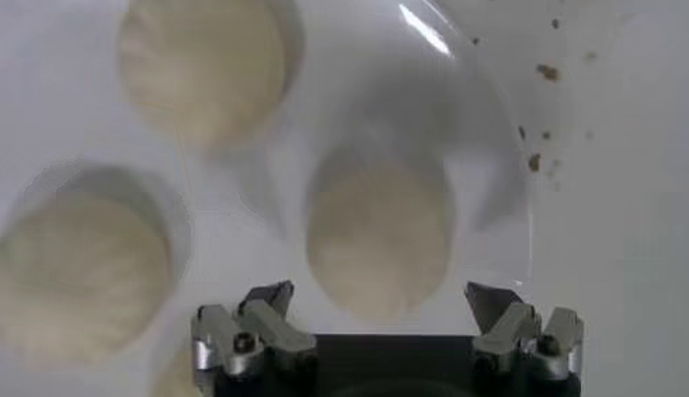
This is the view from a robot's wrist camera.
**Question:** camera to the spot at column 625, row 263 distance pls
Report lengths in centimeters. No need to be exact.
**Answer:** 30 cm

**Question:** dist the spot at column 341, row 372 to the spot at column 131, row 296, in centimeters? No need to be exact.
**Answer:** 13 cm

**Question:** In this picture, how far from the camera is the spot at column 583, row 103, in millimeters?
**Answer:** 279 mm

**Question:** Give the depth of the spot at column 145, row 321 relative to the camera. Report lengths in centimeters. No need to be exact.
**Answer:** 23 cm

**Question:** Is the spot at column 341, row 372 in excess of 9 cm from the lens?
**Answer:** Yes

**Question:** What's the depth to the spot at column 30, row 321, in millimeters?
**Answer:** 216 mm

